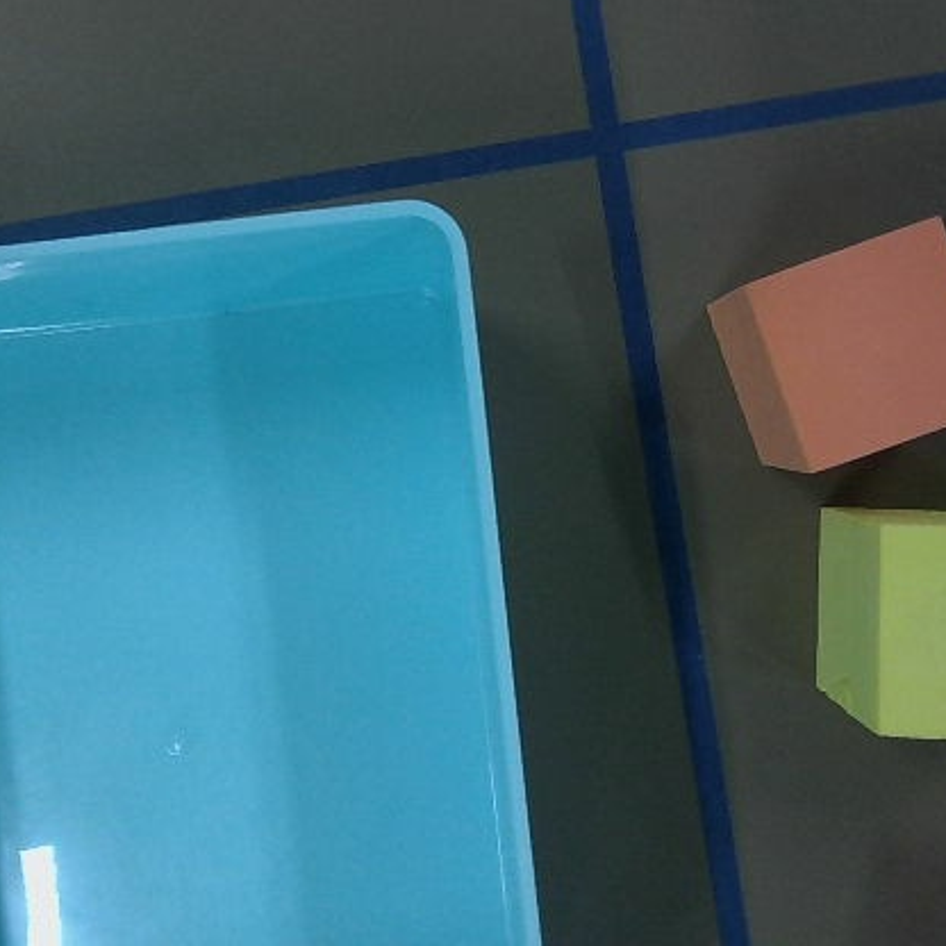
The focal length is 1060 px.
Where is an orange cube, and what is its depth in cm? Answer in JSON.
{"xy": [853, 349], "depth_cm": 31.7}
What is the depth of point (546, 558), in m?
0.379
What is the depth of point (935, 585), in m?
0.317
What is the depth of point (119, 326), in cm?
37.8
